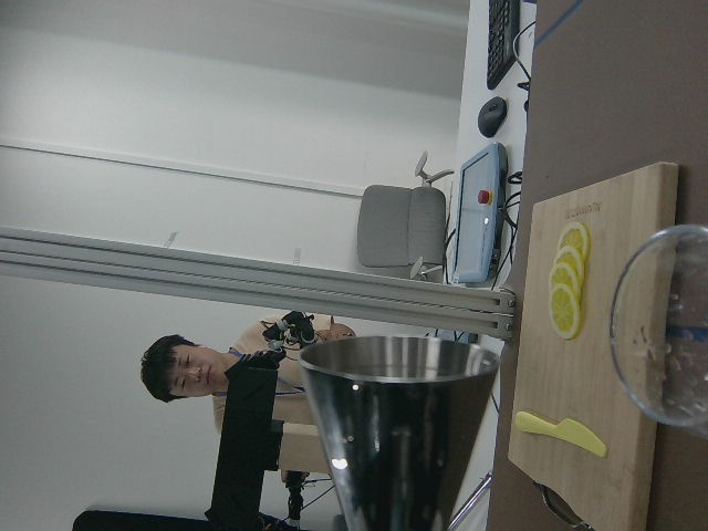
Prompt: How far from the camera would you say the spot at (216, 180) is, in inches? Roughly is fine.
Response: 103 inches

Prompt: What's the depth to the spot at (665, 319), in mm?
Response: 175 millimeters

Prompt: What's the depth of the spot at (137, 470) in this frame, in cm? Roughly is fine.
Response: 245 centimeters

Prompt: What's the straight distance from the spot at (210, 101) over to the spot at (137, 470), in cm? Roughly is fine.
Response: 186 centimeters

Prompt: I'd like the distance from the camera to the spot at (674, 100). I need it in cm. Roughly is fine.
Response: 46 centimeters

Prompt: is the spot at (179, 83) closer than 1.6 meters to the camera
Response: no

